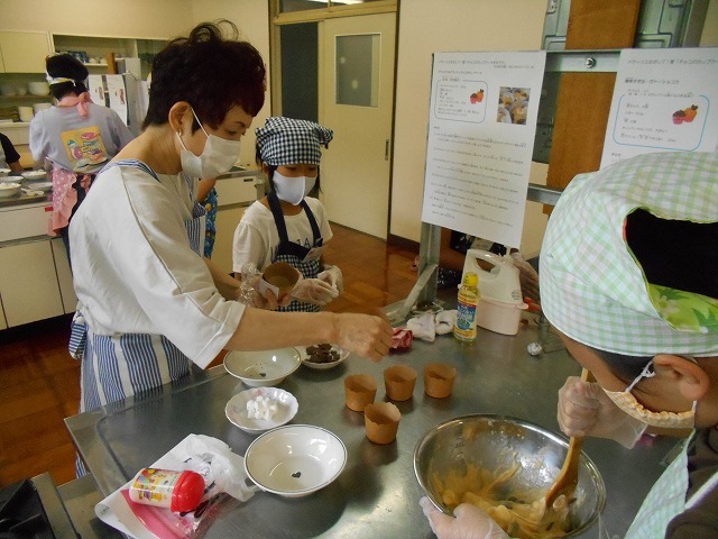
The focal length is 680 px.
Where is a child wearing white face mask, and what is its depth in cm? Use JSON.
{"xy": [291, 213], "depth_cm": 183.8}
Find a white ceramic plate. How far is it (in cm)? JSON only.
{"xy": [295, 459], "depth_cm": 109.3}
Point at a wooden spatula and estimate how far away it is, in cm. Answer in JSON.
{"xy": [569, 463], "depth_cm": 106.4}
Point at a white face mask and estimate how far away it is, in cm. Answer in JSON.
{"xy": [647, 414], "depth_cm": 82.2}
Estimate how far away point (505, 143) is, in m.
1.378
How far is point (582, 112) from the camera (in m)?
1.300
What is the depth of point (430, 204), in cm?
155.8
